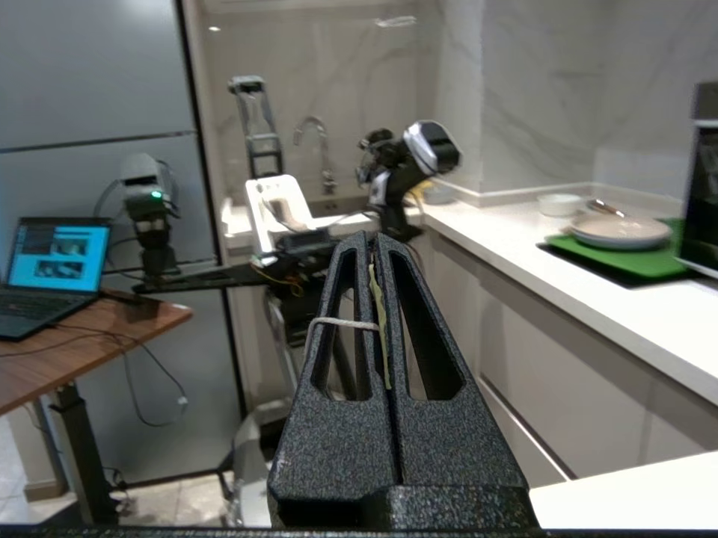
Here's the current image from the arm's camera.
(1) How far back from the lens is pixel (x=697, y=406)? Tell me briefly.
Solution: 0.69 m.
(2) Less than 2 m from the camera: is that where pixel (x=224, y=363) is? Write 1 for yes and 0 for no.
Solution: 1
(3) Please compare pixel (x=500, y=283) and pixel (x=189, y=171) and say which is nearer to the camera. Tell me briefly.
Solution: Pretty sure it's pixel (x=500, y=283).
